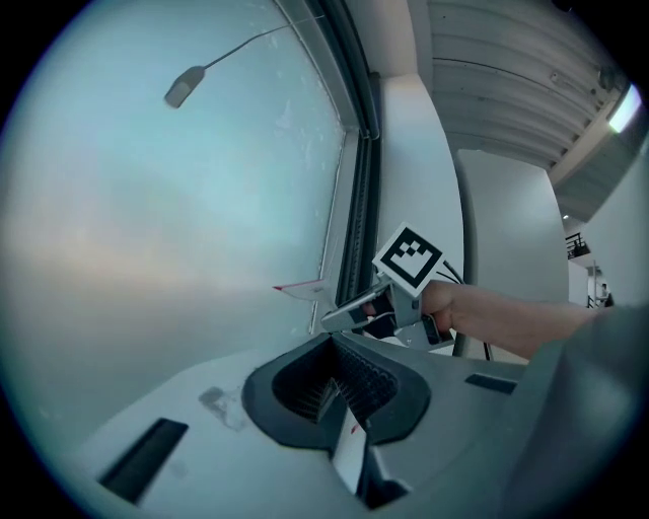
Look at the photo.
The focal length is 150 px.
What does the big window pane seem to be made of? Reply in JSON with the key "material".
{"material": "glass"}
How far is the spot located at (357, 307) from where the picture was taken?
From where the picture was taken, the spot located at (357, 307) is about 7.3 inches away.
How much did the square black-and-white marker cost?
I can't tell the marker's price from the photo.
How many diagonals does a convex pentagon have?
A convex pentagon has five diagonals.
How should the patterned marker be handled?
By its edges, keeping the pattern clean.
